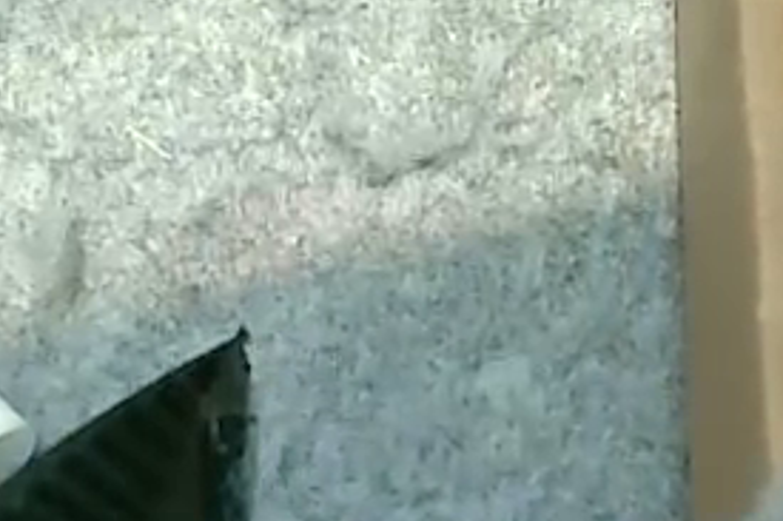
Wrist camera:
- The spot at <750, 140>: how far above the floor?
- Roughly 4.2 cm
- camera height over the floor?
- Roughly 17.2 cm
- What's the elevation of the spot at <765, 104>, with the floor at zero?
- Roughly 4.3 cm
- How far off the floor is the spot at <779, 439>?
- Roughly 4.4 cm
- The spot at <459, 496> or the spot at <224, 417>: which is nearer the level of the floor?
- The spot at <459, 496>
